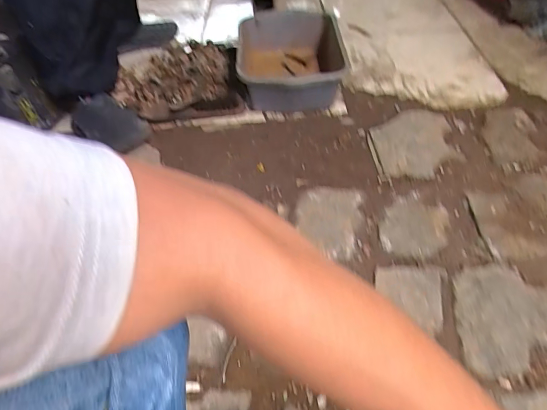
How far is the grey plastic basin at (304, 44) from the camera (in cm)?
103.9
